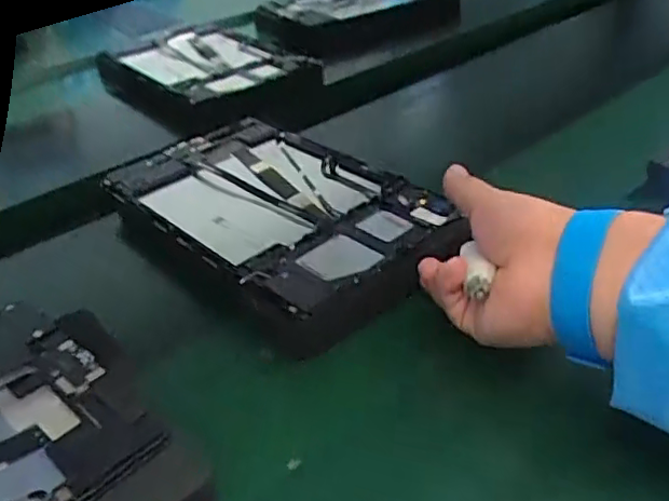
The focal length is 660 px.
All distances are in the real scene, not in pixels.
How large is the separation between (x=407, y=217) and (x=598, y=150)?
454mm

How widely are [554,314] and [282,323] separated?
0.466 feet

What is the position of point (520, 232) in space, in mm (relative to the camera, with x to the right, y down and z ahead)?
(88, -8, 310)

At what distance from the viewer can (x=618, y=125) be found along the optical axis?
0.76 m

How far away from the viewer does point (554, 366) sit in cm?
30.4

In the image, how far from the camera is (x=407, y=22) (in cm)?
90.2

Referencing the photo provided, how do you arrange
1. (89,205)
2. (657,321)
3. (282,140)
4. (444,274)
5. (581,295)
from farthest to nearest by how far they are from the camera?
(282,140), (89,205), (444,274), (581,295), (657,321)

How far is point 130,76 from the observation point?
709mm

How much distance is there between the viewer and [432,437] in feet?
0.99

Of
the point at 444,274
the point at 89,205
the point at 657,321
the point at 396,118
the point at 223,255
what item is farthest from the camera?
the point at 396,118

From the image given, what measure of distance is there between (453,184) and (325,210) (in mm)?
106

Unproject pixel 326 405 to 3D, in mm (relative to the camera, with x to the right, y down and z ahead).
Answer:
(-4, 77, 325)

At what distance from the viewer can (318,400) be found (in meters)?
0.33

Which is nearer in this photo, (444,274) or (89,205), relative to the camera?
(444,274)

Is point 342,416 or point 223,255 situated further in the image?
point 223,255

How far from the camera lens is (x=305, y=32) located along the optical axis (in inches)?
35.02

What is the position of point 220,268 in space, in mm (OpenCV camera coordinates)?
(-69, 11, 397)

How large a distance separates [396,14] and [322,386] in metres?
0.69

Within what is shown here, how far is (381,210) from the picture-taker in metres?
0.44

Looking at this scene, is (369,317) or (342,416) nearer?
(342,416)

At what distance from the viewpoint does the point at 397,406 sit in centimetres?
31.7

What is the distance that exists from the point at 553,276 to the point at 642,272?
0.05m

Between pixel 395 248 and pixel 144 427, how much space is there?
176mm
